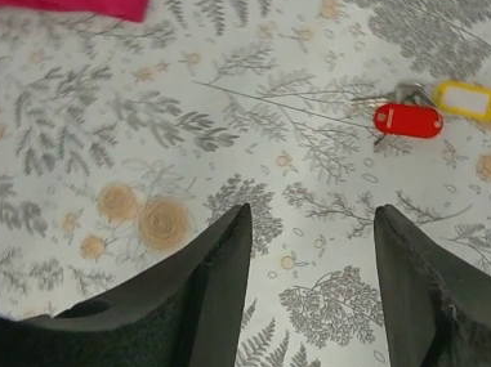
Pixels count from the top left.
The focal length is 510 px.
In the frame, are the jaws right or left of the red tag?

left

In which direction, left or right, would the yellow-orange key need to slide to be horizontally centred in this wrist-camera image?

left

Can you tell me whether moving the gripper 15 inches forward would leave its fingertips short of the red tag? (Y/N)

N.

